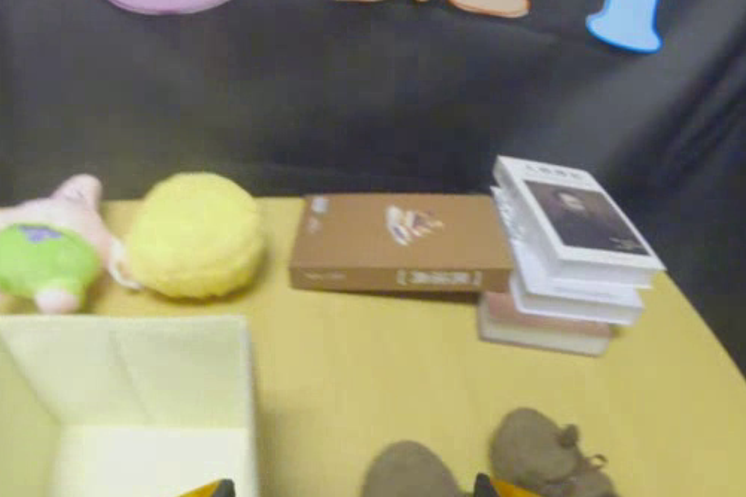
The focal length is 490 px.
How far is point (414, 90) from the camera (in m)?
0.76
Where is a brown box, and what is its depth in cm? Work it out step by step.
Position in the image: (383, 243)
Edge pixels: (294, 243), (507, 243)
Size in pixels = 507 - 294 = 213 px
Real size ≈ 25.8 cm
Distance from the camera = focal length · real size / size in pixels = 490 · 25.8 / 213 = 59.4 cm
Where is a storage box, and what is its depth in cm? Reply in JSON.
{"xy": [91, 418], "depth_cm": 36.4}
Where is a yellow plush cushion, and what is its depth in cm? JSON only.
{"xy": [198, 235], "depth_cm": 48.3}
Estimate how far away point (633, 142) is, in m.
0.84
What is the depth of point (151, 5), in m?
0.59
